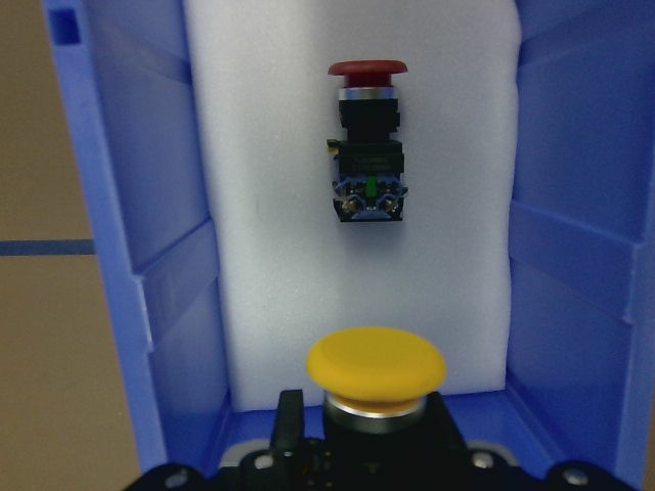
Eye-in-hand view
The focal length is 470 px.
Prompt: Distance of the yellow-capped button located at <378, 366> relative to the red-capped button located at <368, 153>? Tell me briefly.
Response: That's roughly 12.3 centimeters.

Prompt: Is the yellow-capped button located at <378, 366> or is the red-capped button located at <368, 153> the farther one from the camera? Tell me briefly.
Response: the red-capped button

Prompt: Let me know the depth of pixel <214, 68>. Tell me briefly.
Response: Roughly 24.8 centimeters.

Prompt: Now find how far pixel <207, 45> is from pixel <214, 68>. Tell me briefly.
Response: That's roughly 1.1 centimeters.

